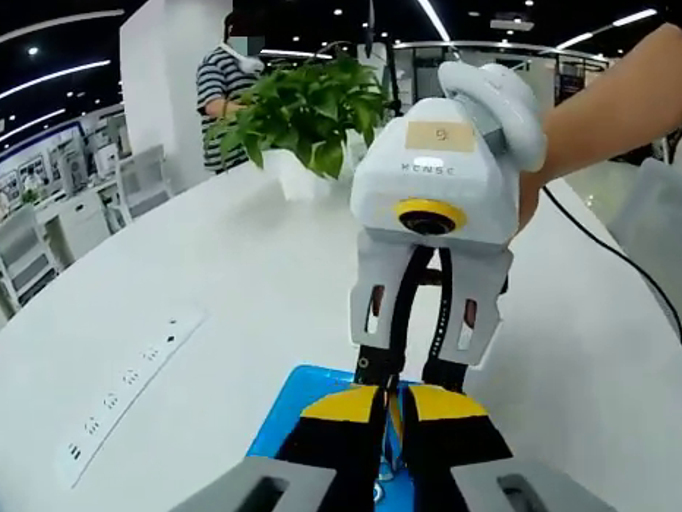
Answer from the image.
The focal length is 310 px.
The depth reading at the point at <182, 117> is 251 centimetres.
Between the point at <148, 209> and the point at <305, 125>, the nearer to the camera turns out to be the point at <305, 125>.
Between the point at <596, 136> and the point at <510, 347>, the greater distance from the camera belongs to the point at <510, 347>.
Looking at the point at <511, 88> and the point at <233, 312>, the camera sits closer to the point at <511, 88>.
